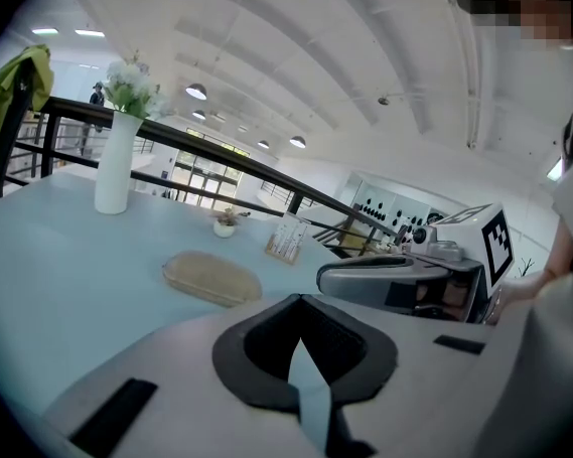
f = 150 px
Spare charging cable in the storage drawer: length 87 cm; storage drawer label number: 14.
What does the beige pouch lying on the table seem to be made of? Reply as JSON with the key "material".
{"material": "fabric"}
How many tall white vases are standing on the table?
Just one
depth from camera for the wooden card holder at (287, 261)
0.46 metres
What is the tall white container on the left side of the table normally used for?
Holding flowers
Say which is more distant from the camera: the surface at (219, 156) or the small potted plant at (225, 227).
The surface at (219, 156)
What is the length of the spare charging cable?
87 cm
